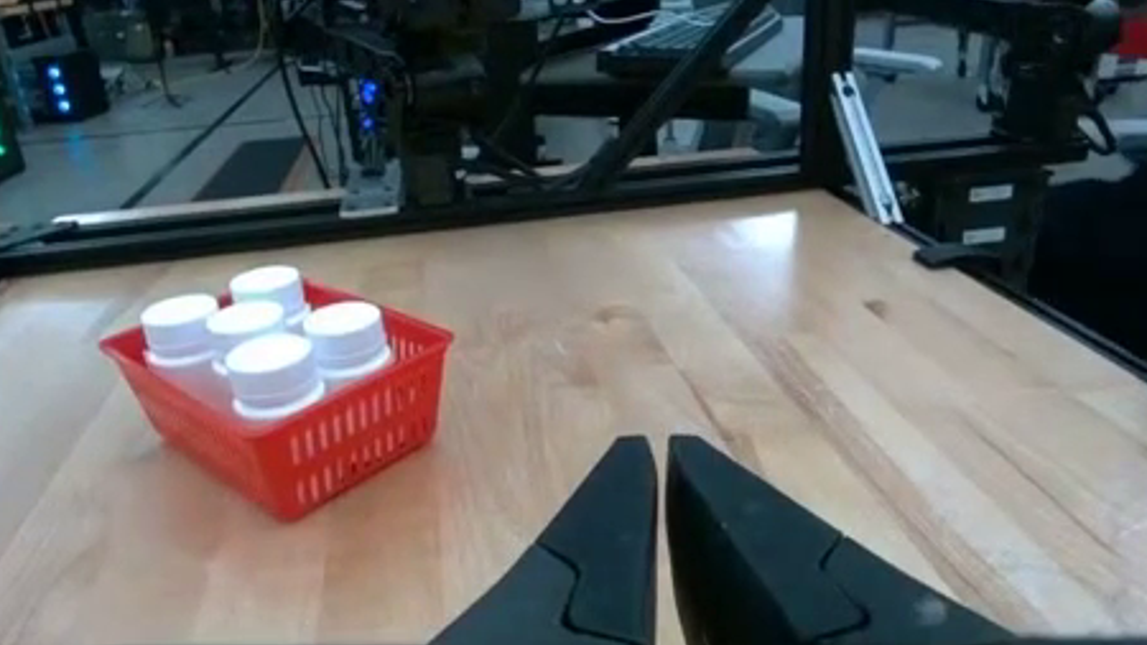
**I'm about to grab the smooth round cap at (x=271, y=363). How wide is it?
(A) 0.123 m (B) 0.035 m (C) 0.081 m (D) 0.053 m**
B

